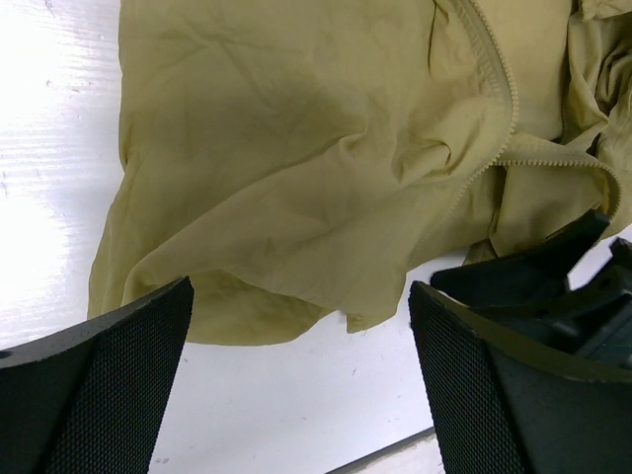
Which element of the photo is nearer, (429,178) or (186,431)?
(429,178)

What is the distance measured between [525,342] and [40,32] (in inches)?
8.98

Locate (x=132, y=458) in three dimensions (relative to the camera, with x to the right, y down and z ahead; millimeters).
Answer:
(-48, 58, 102)

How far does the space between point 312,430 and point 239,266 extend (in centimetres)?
21.3

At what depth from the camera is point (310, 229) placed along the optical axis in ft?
0.72

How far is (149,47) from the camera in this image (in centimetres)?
18.6

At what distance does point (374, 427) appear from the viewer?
380 millimetres

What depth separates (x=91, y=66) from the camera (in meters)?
0.19

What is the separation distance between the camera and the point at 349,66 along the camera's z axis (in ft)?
0.73

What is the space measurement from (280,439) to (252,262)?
0.20 meters

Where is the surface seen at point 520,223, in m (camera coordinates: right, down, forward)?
(0.166, -0.013, 0.308)

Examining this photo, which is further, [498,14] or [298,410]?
[298,410]

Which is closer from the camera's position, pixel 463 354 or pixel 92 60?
pixel 463 354

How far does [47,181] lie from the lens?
195 mm

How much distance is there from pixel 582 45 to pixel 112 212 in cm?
38.7

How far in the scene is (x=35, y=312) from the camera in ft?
0.70

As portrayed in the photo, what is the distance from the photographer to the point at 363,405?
36.3 cm

